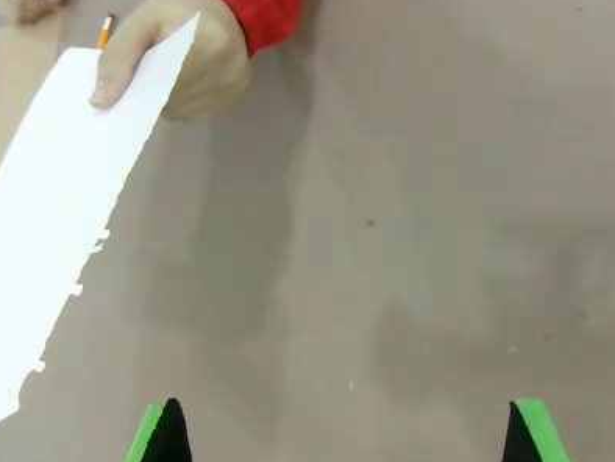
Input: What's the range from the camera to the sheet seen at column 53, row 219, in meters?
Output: Roughly 0.261 meters from the viewpoint.
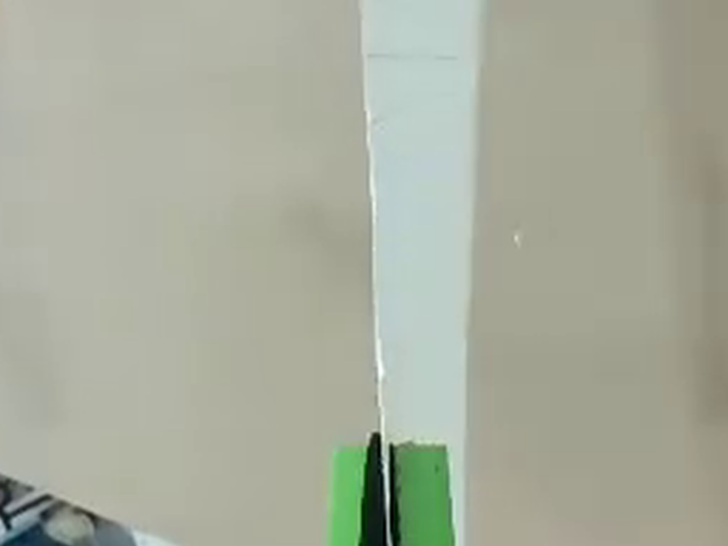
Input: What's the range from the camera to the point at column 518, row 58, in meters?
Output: Roughly 0.344 meters from the viewpoint.
